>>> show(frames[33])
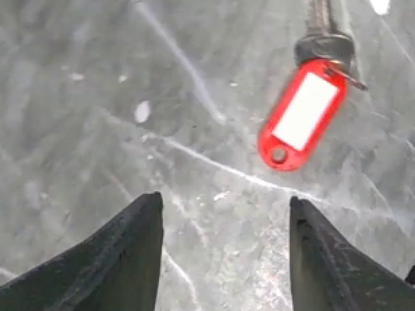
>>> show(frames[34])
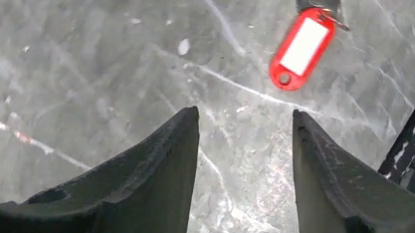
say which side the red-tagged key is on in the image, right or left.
Right.
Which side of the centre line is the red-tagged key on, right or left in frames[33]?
Right.
